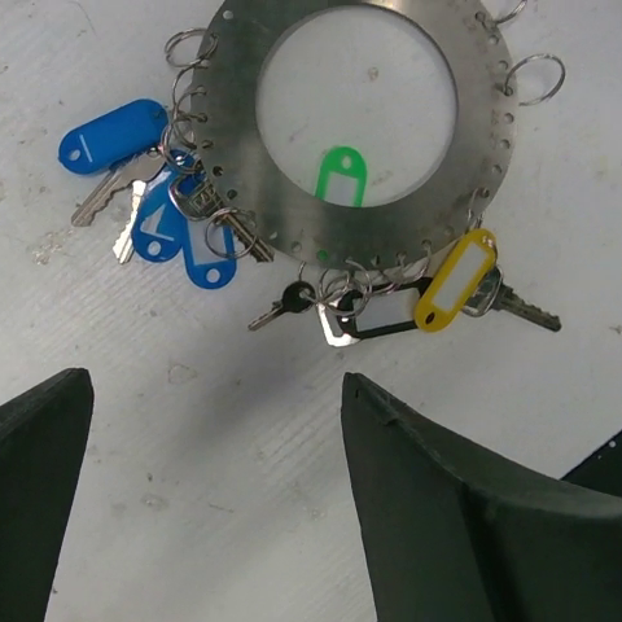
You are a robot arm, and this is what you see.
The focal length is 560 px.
### Which direction, right or left, is a sideways-moving arm going if it passes over the green tag at (342, 175) before the yellow tag at (455, 279)?
Right

### To push the yellow tag at (455, 279) away from the gripper, which side of it should your hand go on, left or right, as seen from the camera?
Left

